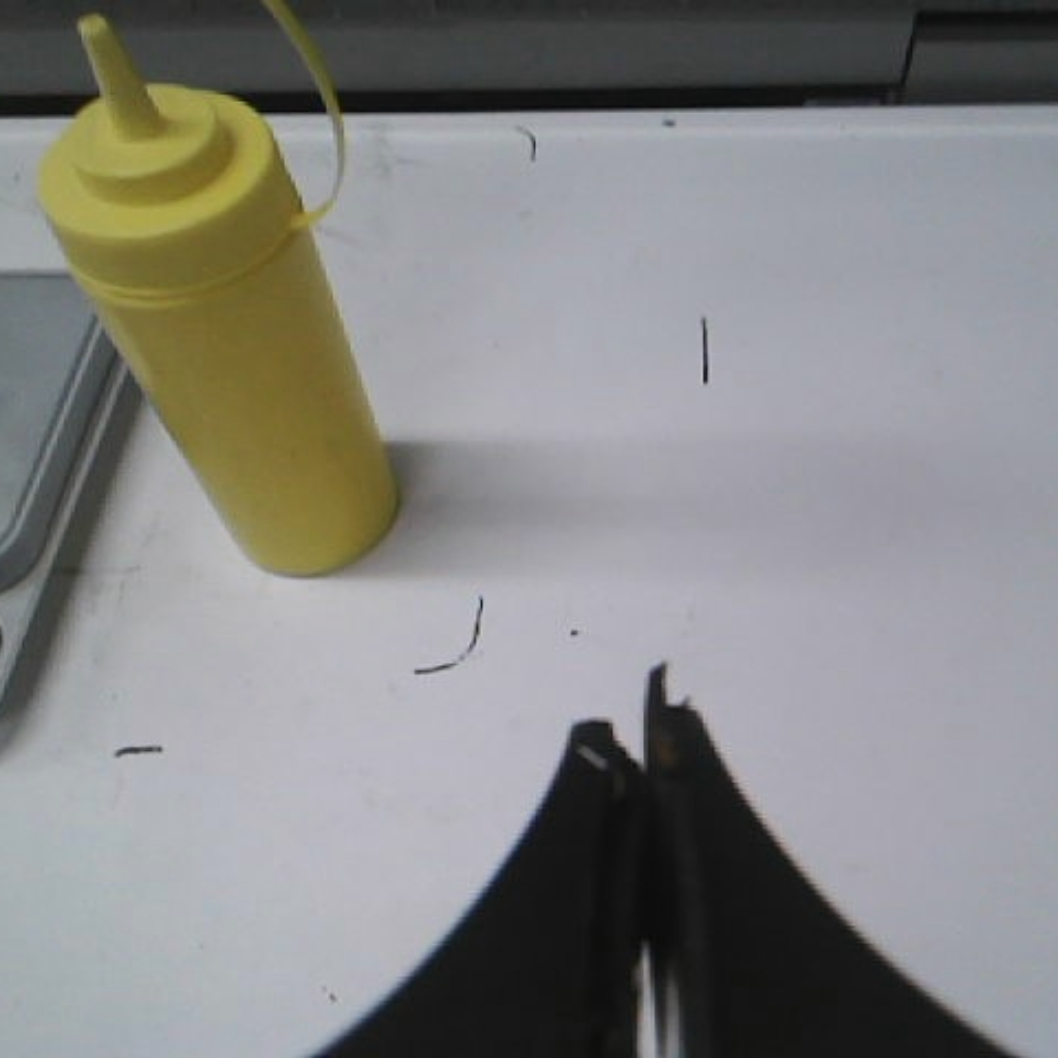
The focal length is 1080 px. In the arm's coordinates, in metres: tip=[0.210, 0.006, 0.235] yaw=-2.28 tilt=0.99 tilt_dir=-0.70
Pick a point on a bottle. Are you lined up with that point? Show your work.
Bottle: at (168, 197)
Spot straight below the gripper: below the image
Gap right in the image ≈ -0.115 m
Gap up in the image ≈ 0.180 m
Image right, in the arm's axes = (cos(yaw), sin(yaw)) = (cos(-2.28), sin(-2.28)) = (-0.651, -0.759)
Image up, in the arm's axes = (-sin(yaw), cos(yaw)) = (0.759, -0.651)
Move = gap right * image right + gap up * image up = -0.115 * (-0.651, -0.759) + 0.180 * (0.759, -0.651) = (0.211, -0.030) m
New position = tip + move = (0.210, 0.006) + (0.211, -0.030) = (0.421, -0.024) m
Distance to move = sqrt(0.211^2 + (-0.030)^2) = 0.213 m
Lined up (within 0.02 m)? 0.213 >= 0.02, so no
